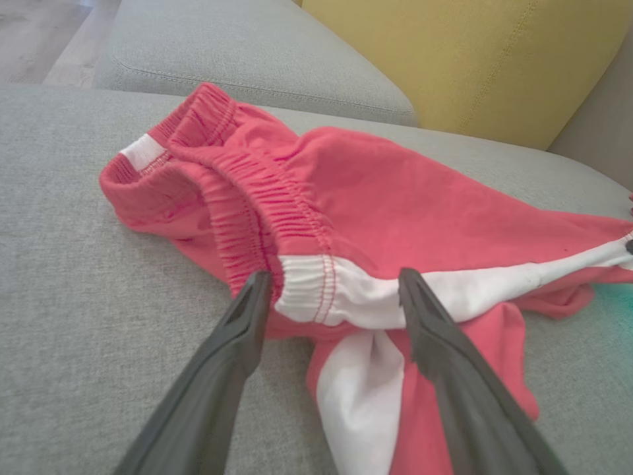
- how far the yellow cushion @ (x=471, y=59) from the point at (x=20, y=173)
- Approx. 66.4 cm
- Determine whether the point at (x=23, y=173) is positioned at a distance of less than 10 cm from the camera. Reply YES or NO.
- NO
- How far apart are the point at (x=23, y=173) and the point at (x=133, y=274) in real space, point to point?
- Approx. 9.9 cm
- Does the point at (x=184, y=293) or the yellow cushion @ (x=471, y=59) sit farther from the camera?
- The yellow cushion @ (x=471, y=59)
